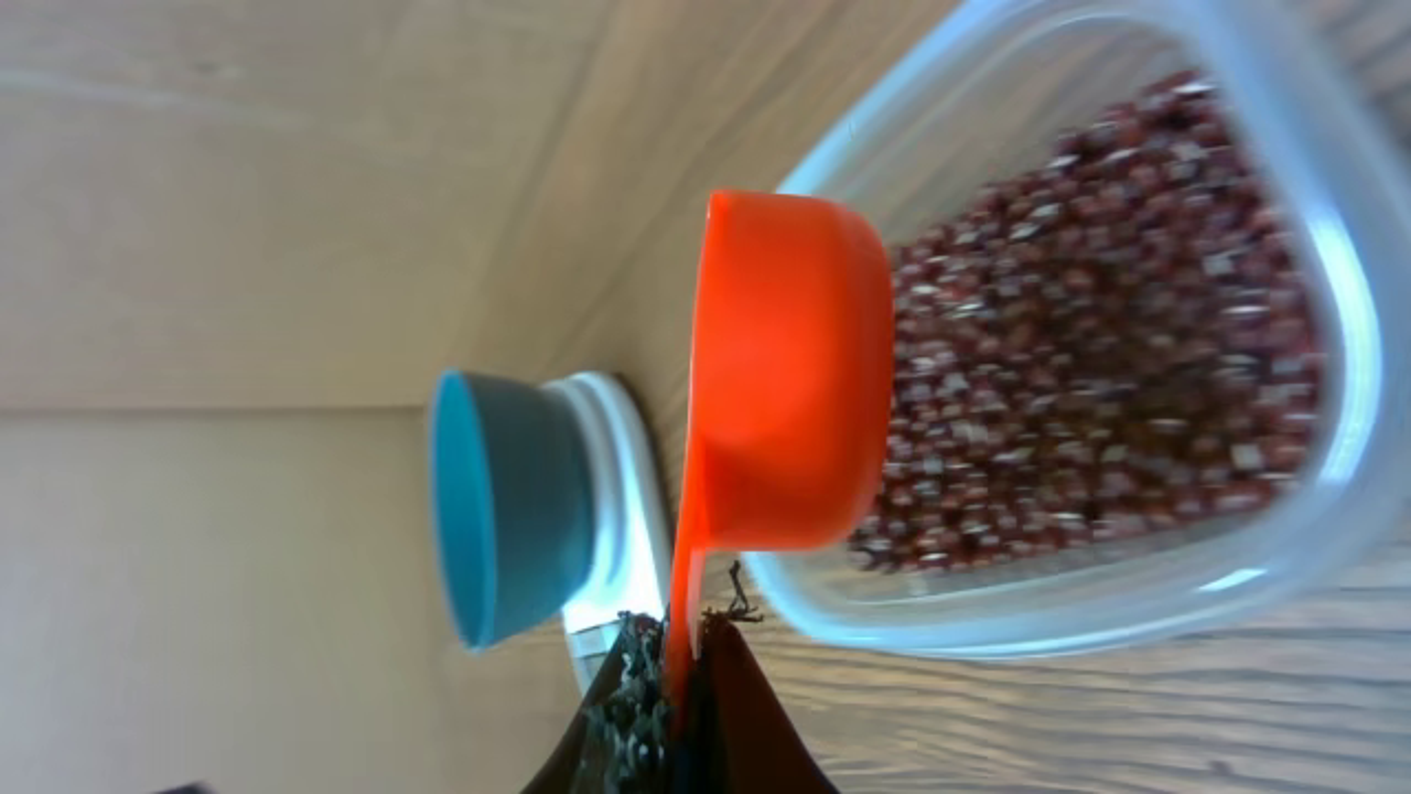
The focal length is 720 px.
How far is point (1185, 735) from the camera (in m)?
0.175
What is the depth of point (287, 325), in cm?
81.4
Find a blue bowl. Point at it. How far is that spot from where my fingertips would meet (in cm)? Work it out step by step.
Where the fingertips would meet: at (698, 657), depth ~ 9.5 cm
Blue bowl: at (512, 492), depth ~ 36.4 cm
Forward = object depth - fingertip depth = 36.4 - 9.5 = 26.9 cm
Right of the fingertips ~ -9.5 cm
Down from the fingertips ~ 1.5 cm
Straight-line distance = sqrt(forward**2 + right**2 + down**2) = sqrt(26.9**2 + (-9.5)**2 + 1.5**2) = 28.6 cm
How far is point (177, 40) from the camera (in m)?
0.433
